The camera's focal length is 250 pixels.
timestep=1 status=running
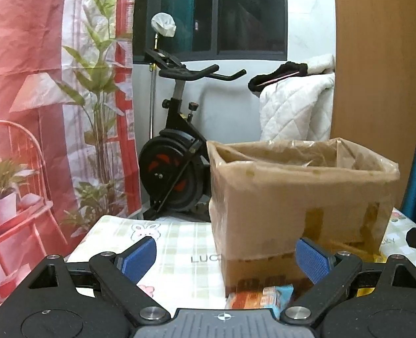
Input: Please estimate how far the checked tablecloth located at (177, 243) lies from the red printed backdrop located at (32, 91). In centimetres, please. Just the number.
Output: 67.1
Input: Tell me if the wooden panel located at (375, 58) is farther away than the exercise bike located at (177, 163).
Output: No
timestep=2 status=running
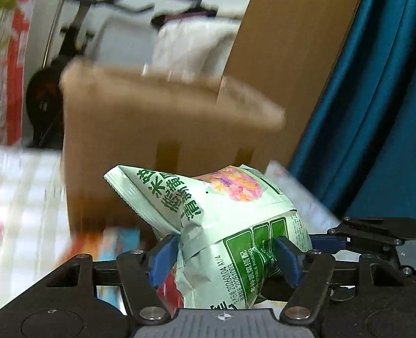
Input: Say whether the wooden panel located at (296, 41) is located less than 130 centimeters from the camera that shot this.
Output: Yes
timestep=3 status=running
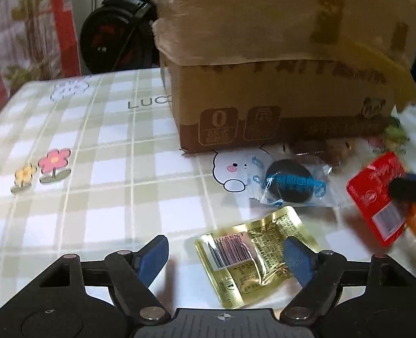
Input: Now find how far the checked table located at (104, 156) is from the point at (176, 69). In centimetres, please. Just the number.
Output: 11.3
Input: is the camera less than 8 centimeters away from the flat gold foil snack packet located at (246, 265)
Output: No
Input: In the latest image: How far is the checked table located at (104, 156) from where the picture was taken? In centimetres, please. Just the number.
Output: 23.0
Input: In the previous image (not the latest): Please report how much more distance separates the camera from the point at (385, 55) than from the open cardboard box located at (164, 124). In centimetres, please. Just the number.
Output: 26.5
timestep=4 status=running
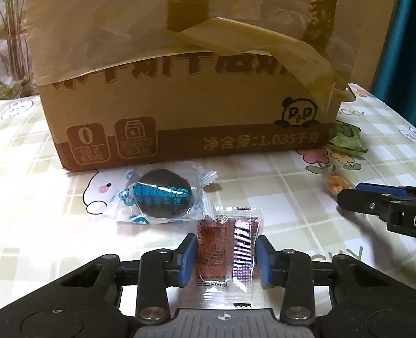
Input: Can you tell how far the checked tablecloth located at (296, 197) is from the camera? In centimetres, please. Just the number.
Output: 19.5
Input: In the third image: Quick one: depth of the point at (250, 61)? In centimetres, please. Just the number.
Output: 16.8
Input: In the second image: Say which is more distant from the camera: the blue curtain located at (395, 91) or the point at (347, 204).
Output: point at (347, 204)
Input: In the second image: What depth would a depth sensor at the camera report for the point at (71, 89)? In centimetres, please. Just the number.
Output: 20.8
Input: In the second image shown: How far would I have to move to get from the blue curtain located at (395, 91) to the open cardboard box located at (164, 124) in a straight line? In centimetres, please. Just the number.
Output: 62.4
